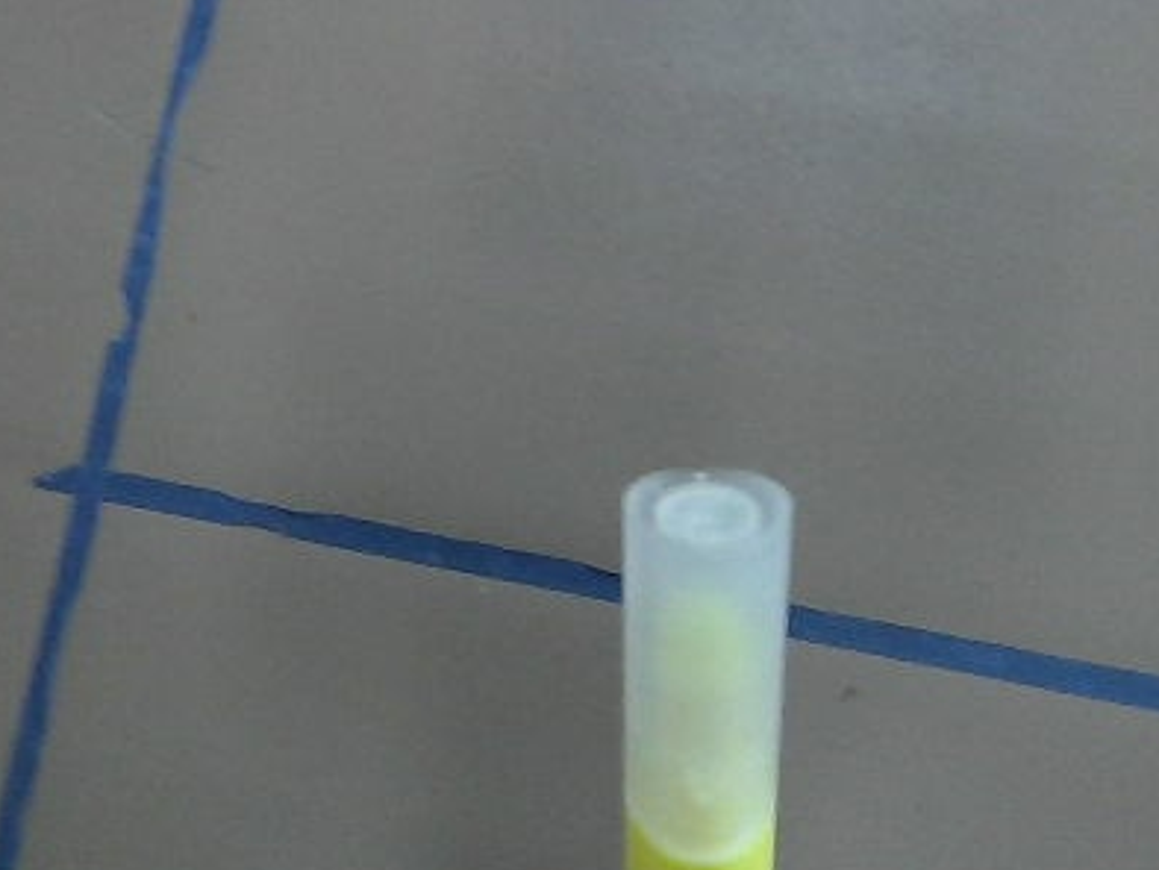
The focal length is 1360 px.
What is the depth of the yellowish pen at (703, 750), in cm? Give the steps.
Physical size ≈ 2.1 cm
Endpoints: (625, 750), (778, 750)
Size in pixels = 778 - 625 = 153 px
Distance = focal length * physical size / size in pixels = 1360 * 2.1 / 153 = 18.7 cm
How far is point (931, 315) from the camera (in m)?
0.410
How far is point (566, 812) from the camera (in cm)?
39.7
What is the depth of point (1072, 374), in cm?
40.4
